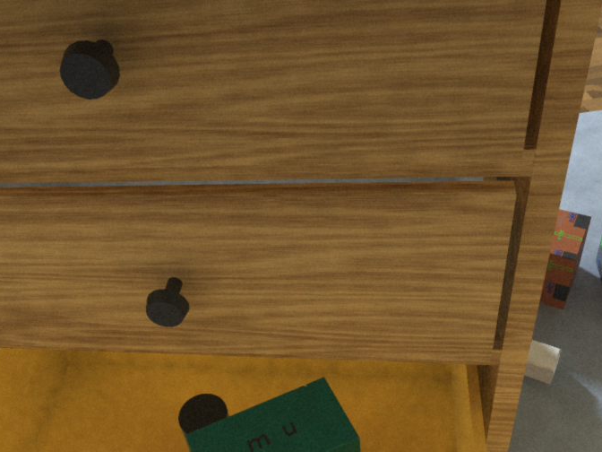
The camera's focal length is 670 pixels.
the block @ (542, 361) range from camera: 65.0 centimeters
the point at (16, 230) range from camera: 42.0 centimeters
the point at (7, 352) range from camera: 58.3 centimeters
the point at (250, 204) range from camera: 38.6 centimeters
the point at (130, 325) range from camera: 47.3 centimeters
